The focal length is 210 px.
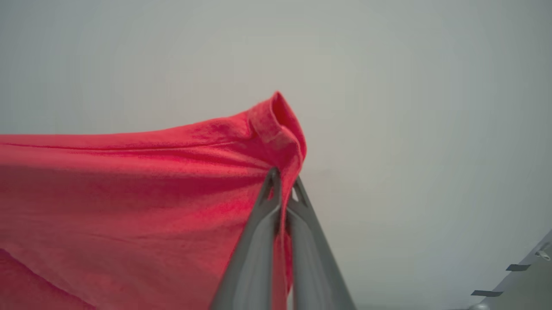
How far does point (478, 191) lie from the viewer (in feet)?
1.066

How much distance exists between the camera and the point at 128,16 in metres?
0.243

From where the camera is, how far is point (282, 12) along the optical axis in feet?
0.785

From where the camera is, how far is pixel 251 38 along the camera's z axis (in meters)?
0.252

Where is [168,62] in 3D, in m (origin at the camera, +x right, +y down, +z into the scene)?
(-0.135, -0.117, 0.267)

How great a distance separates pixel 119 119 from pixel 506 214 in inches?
25.31

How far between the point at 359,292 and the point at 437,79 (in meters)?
0.473

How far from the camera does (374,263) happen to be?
0.424m

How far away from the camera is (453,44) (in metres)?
0.241

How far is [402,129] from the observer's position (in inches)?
11.26

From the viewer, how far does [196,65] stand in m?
0.267

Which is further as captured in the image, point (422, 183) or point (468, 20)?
point (422, 183)

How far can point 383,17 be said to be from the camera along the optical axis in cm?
23.3

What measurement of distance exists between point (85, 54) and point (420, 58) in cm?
42.1

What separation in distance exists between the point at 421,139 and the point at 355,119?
9.9 centimetres

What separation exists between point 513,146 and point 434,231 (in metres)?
0.181

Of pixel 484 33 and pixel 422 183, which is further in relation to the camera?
pixel 422 183

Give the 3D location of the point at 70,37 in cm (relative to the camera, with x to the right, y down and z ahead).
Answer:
(-25.9, -14.8, 25.5)

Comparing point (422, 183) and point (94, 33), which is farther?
point (422, 183)

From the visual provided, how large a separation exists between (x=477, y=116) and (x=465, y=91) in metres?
0.041

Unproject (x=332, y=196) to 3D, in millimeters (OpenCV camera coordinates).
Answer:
(94, 71, 346)
